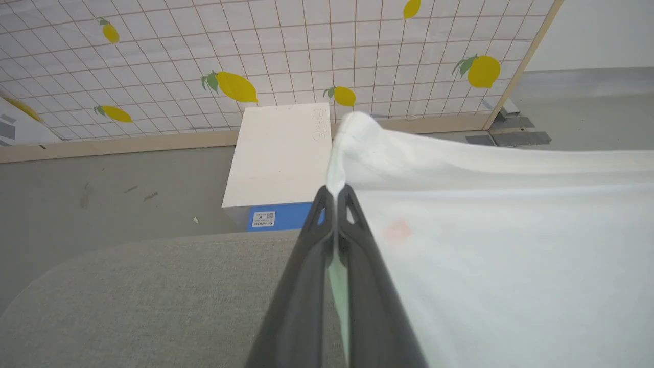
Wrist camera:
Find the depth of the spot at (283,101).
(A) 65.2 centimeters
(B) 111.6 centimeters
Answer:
A
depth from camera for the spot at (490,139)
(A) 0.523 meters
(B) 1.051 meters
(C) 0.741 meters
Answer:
C
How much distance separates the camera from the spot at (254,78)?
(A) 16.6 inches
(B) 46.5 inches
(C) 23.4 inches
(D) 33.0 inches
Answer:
C
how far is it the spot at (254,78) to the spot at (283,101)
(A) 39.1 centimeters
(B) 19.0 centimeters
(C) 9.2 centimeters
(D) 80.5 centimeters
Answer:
C
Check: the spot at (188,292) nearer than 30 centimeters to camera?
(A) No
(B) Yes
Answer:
B
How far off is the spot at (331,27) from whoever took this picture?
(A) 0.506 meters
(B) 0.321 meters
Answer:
A
